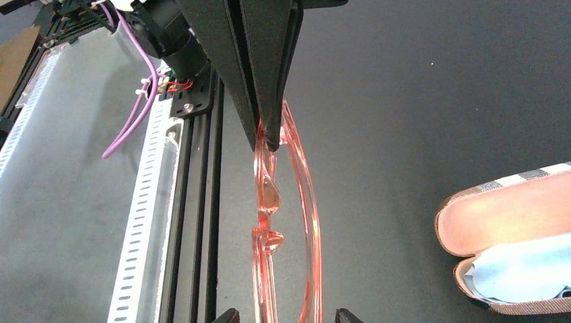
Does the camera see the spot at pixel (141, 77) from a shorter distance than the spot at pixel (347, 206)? No
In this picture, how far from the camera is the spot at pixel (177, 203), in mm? Roughly 380 mm
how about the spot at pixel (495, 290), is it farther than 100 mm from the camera Yes
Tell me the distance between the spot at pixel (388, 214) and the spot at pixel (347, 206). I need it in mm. Roughly 41 mm
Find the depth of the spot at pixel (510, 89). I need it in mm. Roughly 314 mm
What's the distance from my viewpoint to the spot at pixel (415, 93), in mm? Roughly 348 mm
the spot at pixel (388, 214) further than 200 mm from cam Yes
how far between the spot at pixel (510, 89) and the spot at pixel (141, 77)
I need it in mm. Roughly 568 mm
